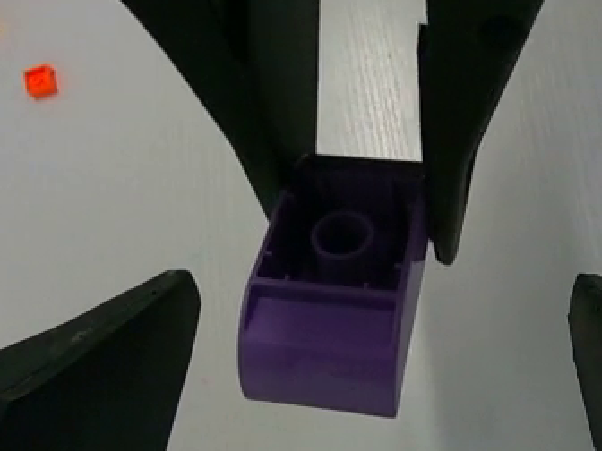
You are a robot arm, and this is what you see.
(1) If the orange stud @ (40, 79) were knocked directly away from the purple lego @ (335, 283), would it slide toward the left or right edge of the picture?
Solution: Left.
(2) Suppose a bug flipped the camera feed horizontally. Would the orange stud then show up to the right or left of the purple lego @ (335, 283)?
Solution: Right.
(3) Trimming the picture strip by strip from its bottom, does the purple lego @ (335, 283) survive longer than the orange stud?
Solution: No.
